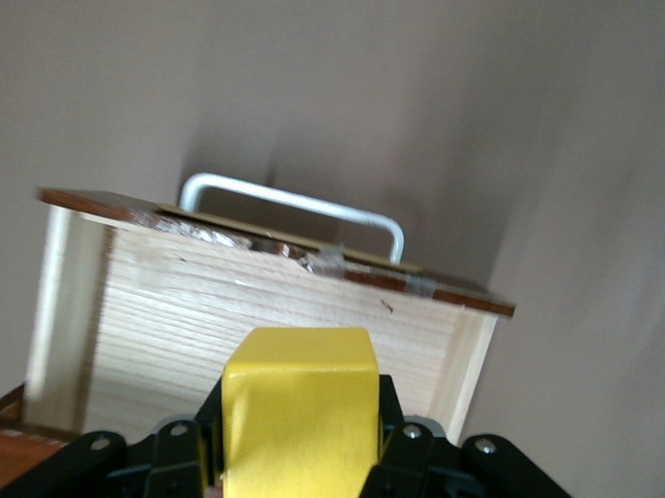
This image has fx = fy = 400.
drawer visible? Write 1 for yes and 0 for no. 1
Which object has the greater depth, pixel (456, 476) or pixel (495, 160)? pixel (495, 160)
